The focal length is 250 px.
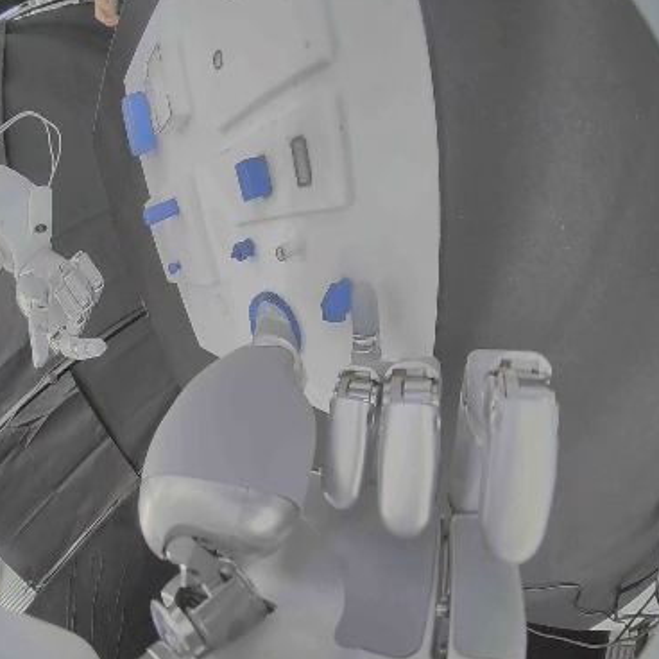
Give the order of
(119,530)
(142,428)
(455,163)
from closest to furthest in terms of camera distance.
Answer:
(455,163)
(119,530)
(142,428)

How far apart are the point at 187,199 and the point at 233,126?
0.095 meters

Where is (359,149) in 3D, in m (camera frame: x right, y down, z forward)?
(0.017, -0.080, 0.120)

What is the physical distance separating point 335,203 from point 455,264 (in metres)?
0.074

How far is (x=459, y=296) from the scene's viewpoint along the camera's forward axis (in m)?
0.127

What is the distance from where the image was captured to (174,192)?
21.7cm

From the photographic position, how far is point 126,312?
2.745 ft

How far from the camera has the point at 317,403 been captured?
24.3cm

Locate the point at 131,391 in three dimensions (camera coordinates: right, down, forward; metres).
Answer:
(-0.952, 0.238, 0.904)

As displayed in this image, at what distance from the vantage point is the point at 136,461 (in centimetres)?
92.5

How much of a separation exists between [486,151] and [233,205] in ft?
0.602

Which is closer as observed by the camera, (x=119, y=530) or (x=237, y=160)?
(x=237, y=160)

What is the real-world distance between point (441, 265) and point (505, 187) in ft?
0.161

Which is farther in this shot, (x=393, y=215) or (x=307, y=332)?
(x=307, y=332)

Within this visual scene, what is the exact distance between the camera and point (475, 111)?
0.085 metres

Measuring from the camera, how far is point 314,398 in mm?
241

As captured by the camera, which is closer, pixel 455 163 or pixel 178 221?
pixel 455 163

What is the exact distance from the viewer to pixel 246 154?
0.504 ft

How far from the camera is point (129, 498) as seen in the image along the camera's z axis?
75.7 cm

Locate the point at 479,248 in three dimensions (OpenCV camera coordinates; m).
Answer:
(0.079, -0.034, 0.111)

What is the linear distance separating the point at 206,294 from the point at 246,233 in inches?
5.14

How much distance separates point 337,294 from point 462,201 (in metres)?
0.085

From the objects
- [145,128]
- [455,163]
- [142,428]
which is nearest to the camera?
[455,163]
